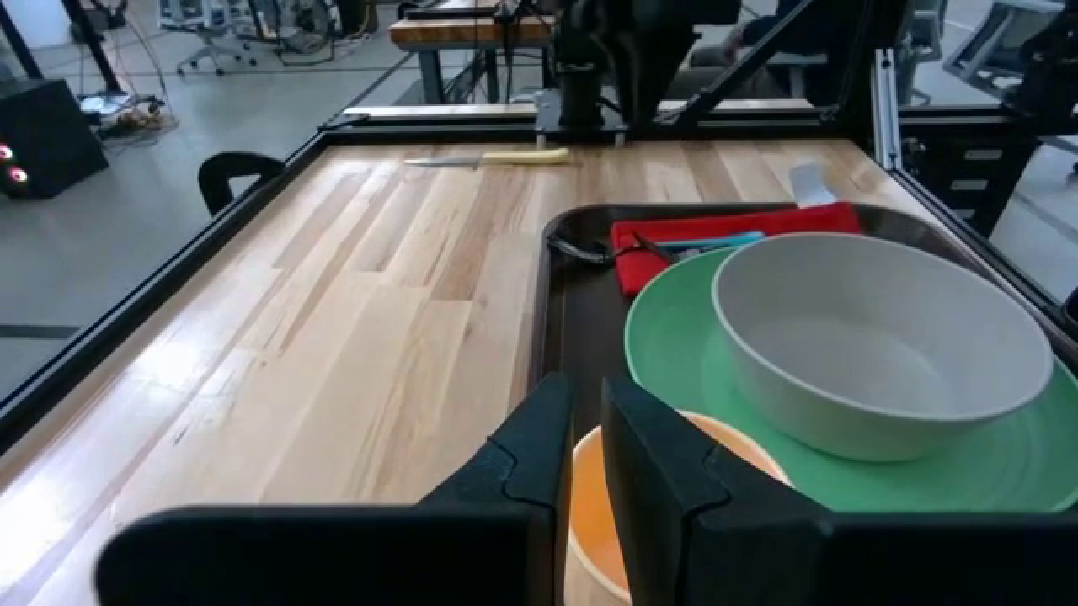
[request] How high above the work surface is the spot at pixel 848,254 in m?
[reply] Around 0.069 m
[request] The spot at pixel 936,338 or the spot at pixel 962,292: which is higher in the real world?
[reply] The spot at pixel 962,292
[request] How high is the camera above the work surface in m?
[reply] Around 0.273 m
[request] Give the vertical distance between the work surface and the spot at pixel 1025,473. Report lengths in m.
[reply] Around 0.018 m
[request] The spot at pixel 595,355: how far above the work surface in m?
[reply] Around 0.000 m
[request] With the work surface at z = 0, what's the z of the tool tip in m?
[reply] Around 0.192 m
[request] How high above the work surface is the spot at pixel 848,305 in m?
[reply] Around 0.036 m
